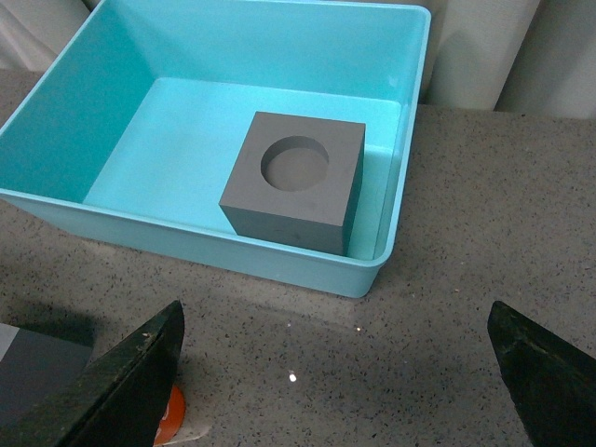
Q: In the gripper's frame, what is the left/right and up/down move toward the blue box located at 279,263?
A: 2.1 centimetres left, then 7.9 centimetres down
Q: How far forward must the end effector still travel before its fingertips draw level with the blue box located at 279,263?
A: About 13.4 centimetres
